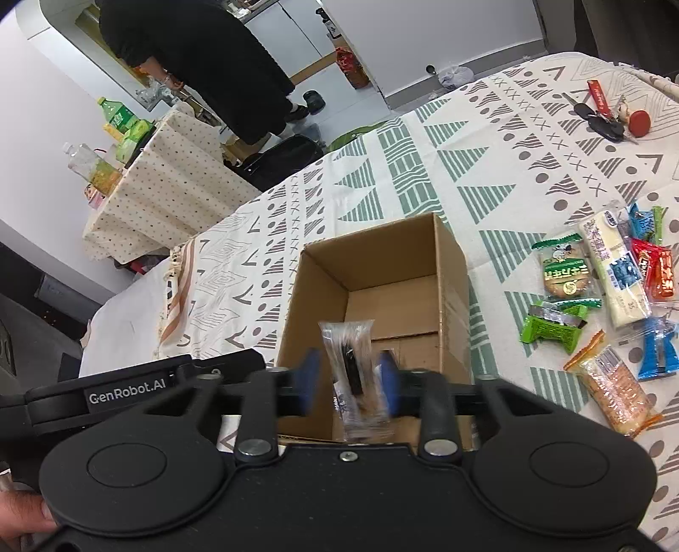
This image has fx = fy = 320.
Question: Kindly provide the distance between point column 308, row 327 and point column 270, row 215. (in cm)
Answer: approx. 35.6 cm

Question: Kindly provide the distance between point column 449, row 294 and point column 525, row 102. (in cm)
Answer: approx. 38.0 cm

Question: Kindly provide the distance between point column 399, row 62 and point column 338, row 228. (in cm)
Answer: approx. 122.6 cm

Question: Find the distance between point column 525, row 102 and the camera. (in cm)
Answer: approx. 38.2 cm

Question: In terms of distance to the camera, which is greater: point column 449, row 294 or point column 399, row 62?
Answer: point column 399, row 62

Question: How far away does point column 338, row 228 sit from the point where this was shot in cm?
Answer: approx. 47.9 cm

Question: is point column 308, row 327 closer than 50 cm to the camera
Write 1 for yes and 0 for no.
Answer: 1

